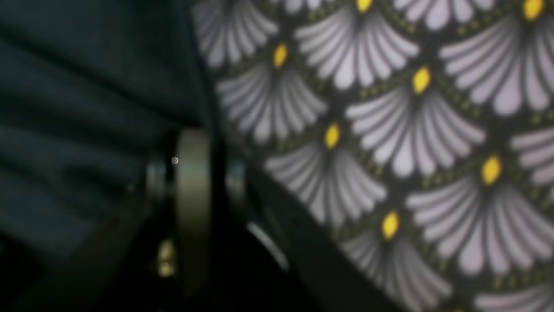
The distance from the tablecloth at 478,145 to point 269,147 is 5.2cm.
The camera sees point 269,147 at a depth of 11.7cm.
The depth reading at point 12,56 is 13.1cm.
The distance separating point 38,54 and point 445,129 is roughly 12.8cm.
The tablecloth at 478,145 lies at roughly 10.9cm from the camera.
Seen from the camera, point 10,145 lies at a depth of 12.6cm.
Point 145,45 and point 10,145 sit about 5.7cm from each other.
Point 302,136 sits 11.6cm from the camera.
